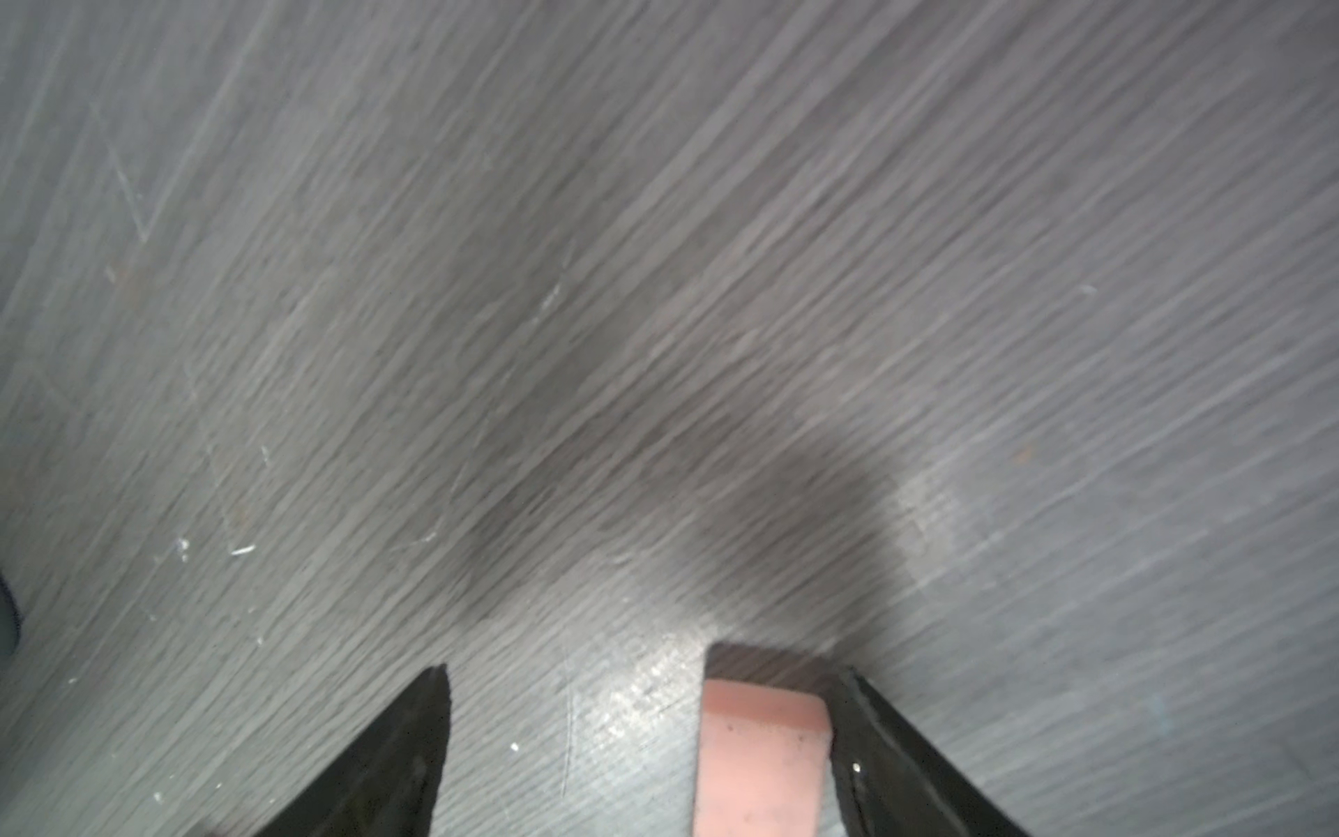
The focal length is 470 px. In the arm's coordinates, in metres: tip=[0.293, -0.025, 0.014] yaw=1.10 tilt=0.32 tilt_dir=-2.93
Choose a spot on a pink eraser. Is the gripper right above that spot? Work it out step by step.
Pink eraser: at (760, 759)
Where the gripper would land: (658, 671)
Offset right in the picture ≈ 0.022 m
Offset up in the picture ≈ -0.009 m
Picture right, in the arm's axes = (cos(yaw), sin(yaw)) = (cos(1.10), sin(1.10)) = (0.454, 0.891)
Picture up, in the arm's axes = (-sin(yaw), cos(yaw)) = (-0.891, 0.454)
Move = offset right * picture right + offset up * picture up = 0.022 * (0.454, 0.891) + (-0.009) * (-0.891, 0.454) = (0.018, 0.016) m
Target = tip + move = (0.293, -0.025) + (0.018, 0.016) = (0.311, -0.009) m
Distance to move = sqrt(0.018^2 + 0.016^2) = 0.024 m
Lined up (within 0.02 m)? 0.024 >= 0.02, so no
